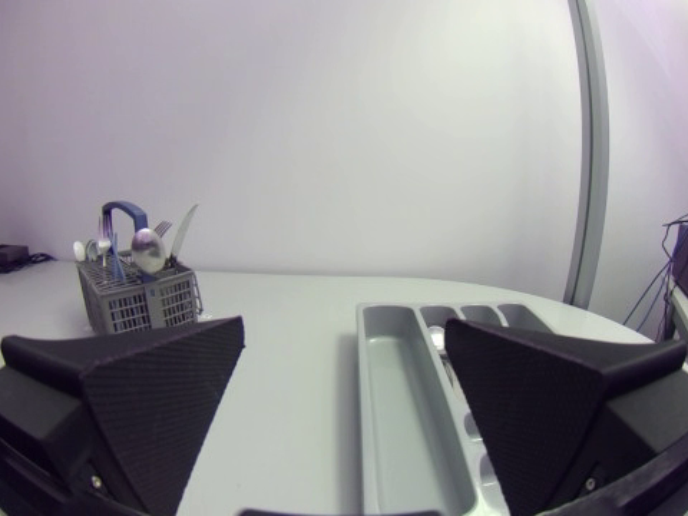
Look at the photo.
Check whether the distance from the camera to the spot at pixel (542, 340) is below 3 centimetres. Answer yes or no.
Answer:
No.
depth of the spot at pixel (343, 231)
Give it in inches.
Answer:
31.6 inches.
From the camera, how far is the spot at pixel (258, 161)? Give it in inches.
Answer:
29.6 inches.
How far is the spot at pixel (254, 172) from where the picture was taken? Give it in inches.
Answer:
29.9 inches.
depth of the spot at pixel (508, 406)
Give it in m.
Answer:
0.064 metres.
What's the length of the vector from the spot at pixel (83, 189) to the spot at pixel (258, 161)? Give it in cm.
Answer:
59.2 centimetres.
